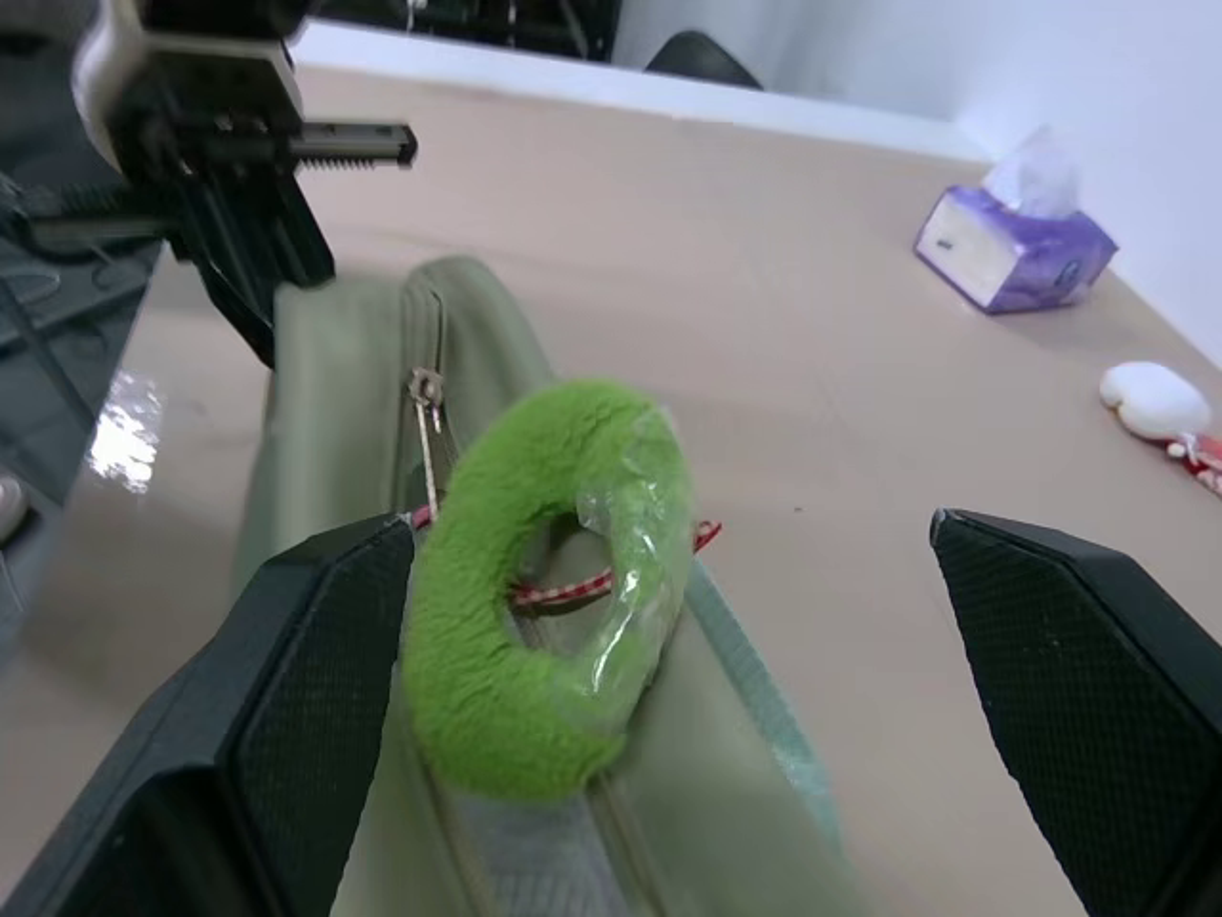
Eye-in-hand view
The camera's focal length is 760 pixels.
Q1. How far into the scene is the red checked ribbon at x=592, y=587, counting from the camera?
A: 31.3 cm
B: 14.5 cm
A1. B

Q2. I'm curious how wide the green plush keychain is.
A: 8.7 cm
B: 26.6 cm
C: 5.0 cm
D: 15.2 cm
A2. C

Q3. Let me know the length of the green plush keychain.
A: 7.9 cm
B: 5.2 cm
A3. A

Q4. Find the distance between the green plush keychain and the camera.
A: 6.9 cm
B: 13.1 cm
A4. B

